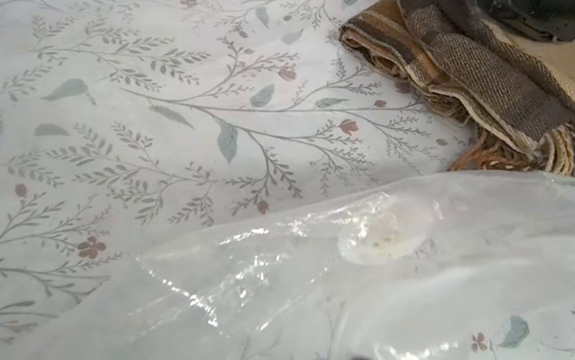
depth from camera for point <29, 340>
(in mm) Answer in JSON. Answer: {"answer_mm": 282}
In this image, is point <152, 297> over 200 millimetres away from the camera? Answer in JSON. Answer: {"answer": true}
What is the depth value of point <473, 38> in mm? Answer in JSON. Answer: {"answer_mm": 353}
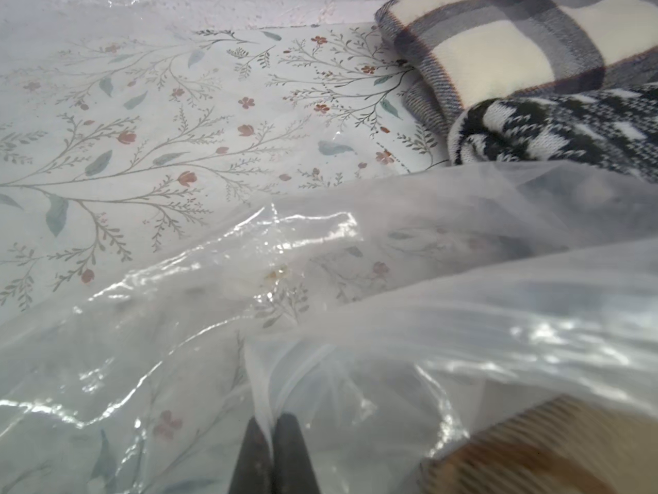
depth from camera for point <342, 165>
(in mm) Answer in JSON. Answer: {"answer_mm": 298}
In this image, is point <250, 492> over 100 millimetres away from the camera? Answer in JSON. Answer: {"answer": false}
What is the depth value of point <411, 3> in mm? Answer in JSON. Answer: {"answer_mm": 350}
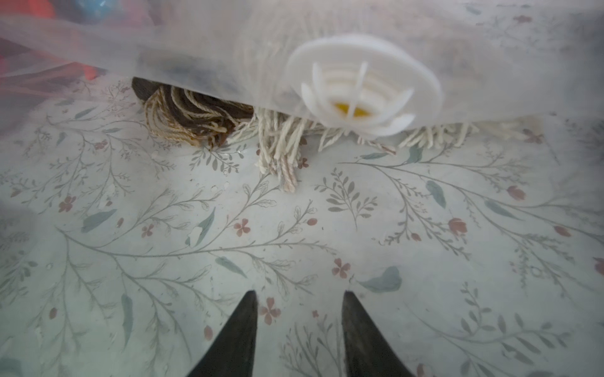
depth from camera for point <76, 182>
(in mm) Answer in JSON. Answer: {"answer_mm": 229}
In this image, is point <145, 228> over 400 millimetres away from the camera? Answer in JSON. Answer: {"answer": false}
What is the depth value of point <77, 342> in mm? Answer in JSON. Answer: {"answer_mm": 148}
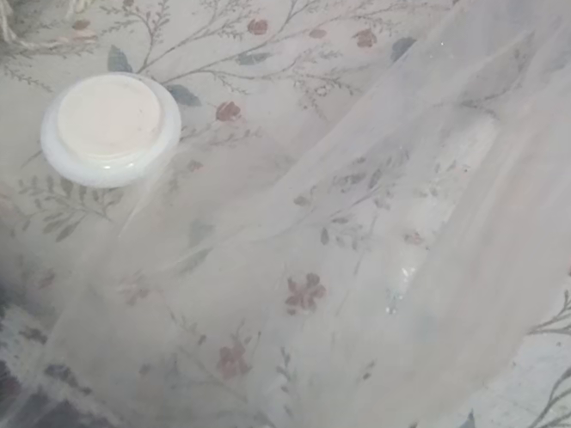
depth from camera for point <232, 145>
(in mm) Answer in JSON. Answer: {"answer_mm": 249}
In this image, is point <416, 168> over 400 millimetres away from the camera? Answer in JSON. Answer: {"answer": false}
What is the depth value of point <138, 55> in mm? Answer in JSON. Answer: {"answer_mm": 283}
